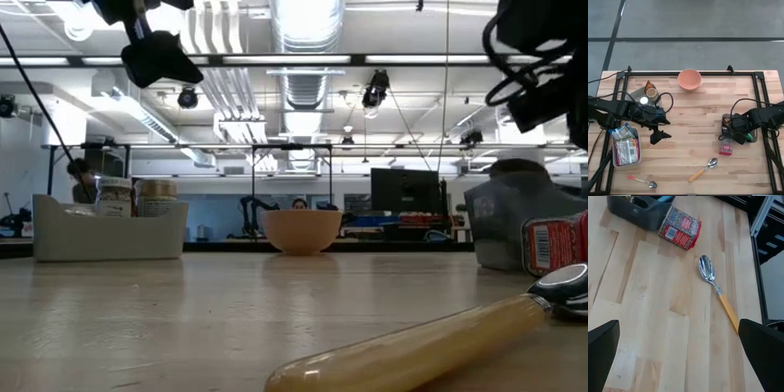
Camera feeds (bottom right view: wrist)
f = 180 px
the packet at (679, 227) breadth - 82 mm
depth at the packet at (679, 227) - 373 mm
